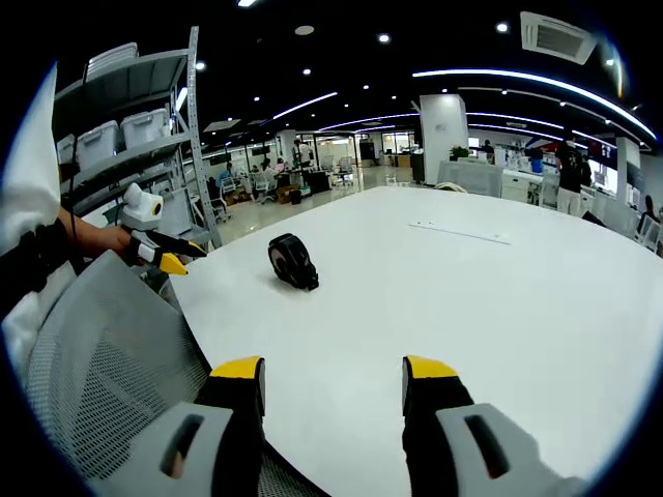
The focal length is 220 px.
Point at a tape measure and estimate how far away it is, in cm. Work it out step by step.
Location: (293, 260)
Endpoints: (279, 236), (304, 289)
Apparent span = √((304 − 279)² + (289 − 236)²) = 59 px
Real span ≈ 10.2 cm
Depth = focal length × real span ÷ apparent span = 220 × 10.2 ÷ 59 = 38.0 cm
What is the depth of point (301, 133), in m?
5.137
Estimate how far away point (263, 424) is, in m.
0.161
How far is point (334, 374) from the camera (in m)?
0.215
